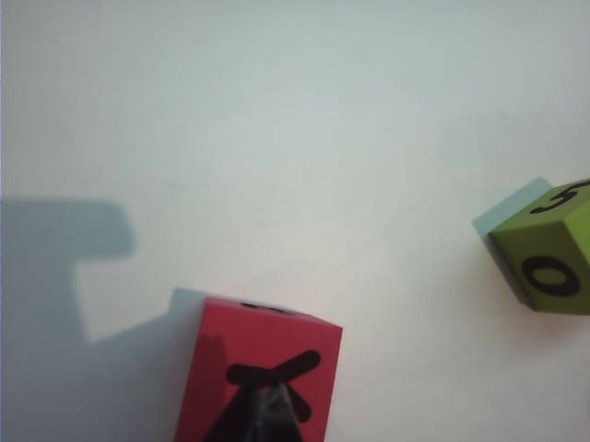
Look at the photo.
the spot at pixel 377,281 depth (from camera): 21.0 cm
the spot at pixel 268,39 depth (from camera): 21.7 cm
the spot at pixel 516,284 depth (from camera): 22.5 cm
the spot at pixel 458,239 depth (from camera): 22.2 cm
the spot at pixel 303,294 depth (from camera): 20.1 cm
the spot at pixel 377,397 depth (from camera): 20.1 cm
